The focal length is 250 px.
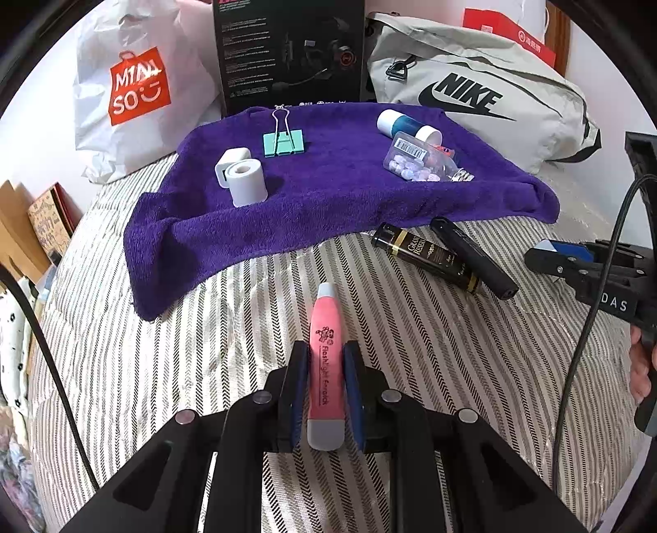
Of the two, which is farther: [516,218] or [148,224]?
[516,218]

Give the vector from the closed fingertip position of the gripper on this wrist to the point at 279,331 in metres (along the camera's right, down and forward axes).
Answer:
(-0.024, -0.009, 0.004)

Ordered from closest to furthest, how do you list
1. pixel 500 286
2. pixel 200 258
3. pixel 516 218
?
pixel 500 286 → pixel 200 258 → pixel 516 218

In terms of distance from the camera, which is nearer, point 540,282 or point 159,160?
point 540,282

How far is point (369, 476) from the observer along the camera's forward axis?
0.293 ft

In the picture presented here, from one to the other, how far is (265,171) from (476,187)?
0.19m

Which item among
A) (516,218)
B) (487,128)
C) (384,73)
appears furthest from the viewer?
(384,73)

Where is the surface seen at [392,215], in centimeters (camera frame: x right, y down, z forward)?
(4.6, -4.8, 16.4)

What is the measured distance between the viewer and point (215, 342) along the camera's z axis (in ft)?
0.43

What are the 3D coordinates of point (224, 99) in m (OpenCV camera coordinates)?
(-0.150, -0.277, 0.279)

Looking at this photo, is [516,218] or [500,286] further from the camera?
[516,218]

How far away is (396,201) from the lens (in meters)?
0.15

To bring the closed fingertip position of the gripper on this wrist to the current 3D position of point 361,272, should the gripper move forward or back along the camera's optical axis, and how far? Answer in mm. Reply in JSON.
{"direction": "forward", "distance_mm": 26}

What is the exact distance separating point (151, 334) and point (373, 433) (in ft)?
0.46

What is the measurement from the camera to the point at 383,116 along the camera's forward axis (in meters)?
0.24

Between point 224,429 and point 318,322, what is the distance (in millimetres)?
72

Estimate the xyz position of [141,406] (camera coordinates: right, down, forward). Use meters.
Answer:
(-0.107, 0.071, 0.105)

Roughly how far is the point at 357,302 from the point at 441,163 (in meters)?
0.14

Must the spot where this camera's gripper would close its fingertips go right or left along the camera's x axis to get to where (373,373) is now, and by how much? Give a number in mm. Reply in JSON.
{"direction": "right", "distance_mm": 20}

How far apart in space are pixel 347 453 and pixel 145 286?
13.7cm

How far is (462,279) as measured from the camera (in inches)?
5.61

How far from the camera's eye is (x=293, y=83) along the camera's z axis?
0.28 meters

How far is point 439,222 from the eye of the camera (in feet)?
0.55

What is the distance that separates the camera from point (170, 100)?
0.20m

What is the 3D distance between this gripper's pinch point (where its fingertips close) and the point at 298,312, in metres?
0.03

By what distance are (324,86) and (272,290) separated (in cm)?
33.5

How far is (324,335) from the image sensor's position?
0.12 m
